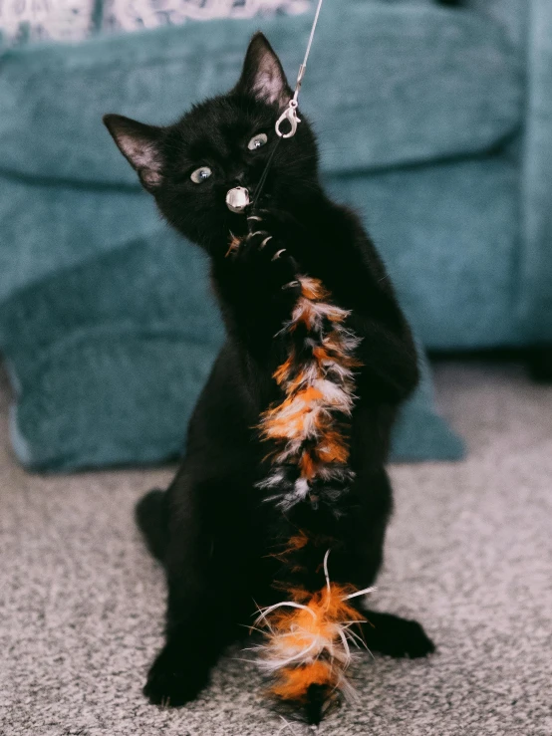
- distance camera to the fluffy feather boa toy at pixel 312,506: 22.3 in.
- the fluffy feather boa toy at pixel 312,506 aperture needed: 1.6 in.
